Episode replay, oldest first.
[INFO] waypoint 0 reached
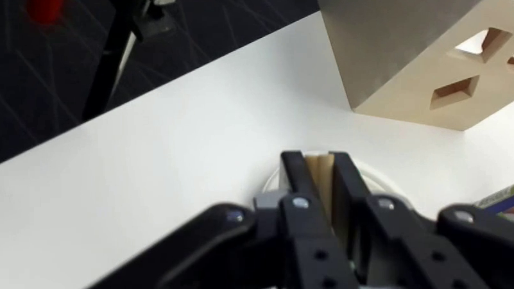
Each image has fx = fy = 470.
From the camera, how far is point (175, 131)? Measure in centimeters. roughly 31.0 cm
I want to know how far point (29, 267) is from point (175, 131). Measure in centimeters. roughly 12.2 cm
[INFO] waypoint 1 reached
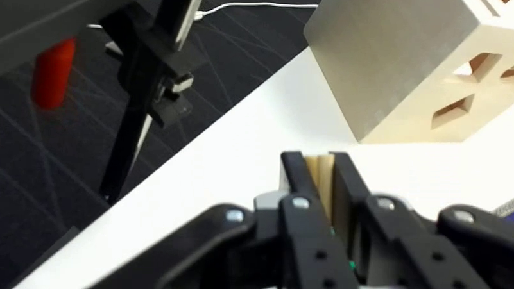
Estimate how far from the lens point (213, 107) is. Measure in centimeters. roughly 148.2 cm
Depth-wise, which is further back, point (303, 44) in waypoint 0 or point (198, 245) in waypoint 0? point (303, 44) in waypoint 0
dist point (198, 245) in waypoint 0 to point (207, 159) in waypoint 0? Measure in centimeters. roughly 20.5 cm
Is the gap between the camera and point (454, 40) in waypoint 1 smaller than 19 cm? no
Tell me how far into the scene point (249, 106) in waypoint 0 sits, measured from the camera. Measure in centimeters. roughly 35.4 cm
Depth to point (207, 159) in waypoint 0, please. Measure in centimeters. roughly 31.2 cm
